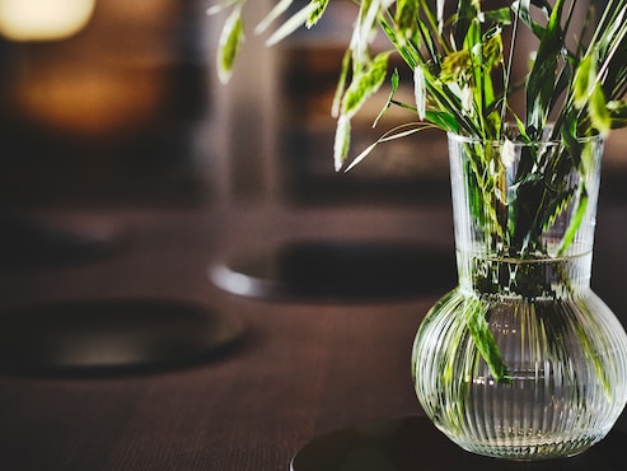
What width must the gripper clear to close on the green leaf @ (486, 340) (cm)? Roughly is fine. Digits only.
=> 1
width of the glass vase @ (524, 307) (cm)? Roughly is fine. Digits only.
=> 10
In the actual world, the glass vase @ (524, 307) is how far from the green leaf @ (486, 340) (cm)? Roughly is fine. Digits only.
=> 3
